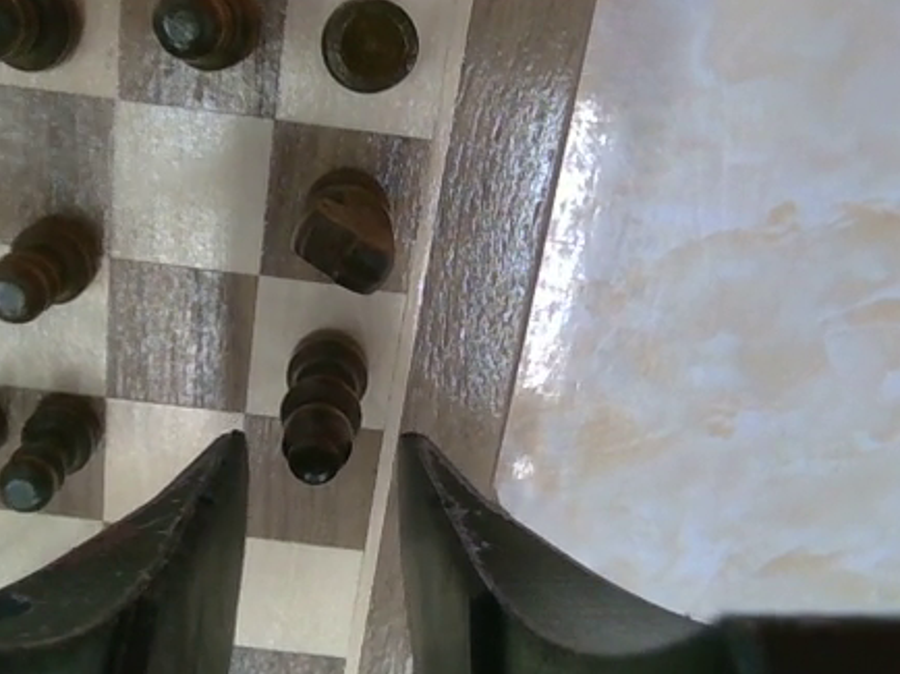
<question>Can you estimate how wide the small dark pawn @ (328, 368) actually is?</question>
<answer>My estimate is 1.4 cm.</answer>
